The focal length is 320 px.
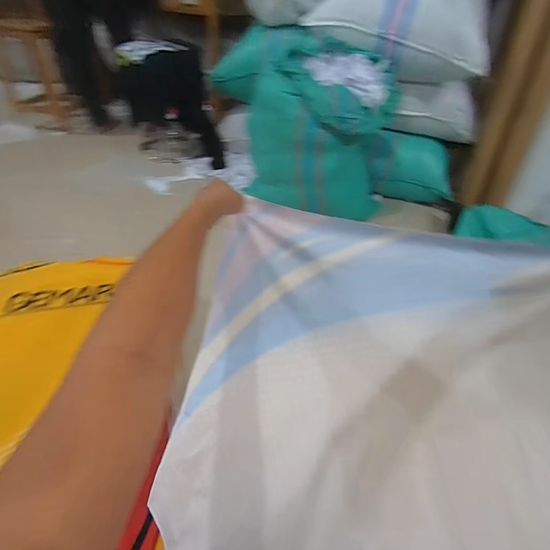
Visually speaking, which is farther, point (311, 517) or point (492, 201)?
point (492, 201)

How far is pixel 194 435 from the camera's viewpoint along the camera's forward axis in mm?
486

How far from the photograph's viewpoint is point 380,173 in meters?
1.46

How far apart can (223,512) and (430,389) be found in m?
0.36

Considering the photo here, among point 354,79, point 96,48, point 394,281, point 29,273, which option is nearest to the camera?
point 394,281

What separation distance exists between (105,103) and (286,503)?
2630mm

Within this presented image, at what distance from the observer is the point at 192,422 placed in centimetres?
49.3

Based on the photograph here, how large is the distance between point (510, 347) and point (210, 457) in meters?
0.49

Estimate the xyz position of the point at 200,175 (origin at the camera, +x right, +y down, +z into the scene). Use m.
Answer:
(-0.370, -0.492, 1.586)

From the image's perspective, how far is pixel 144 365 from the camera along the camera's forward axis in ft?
0.71

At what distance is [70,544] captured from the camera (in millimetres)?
132

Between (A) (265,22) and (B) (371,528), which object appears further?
(A) (265,22)

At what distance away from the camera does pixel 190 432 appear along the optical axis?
48.6 centimetres

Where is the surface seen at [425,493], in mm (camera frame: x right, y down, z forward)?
(208, 303, 442)

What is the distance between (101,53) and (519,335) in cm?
279.7

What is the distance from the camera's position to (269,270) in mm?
548

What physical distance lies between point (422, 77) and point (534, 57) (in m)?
0.41

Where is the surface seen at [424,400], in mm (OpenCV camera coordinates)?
(233, 196, 496)

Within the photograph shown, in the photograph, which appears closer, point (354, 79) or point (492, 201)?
point (354, 79)

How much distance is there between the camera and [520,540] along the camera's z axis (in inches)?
15.95

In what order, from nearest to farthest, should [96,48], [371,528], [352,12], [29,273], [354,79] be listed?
[371,528], [29,273], [354,79], [352,12], [96,48]

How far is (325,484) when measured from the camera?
46.8 cm

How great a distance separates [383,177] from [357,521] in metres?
1.35
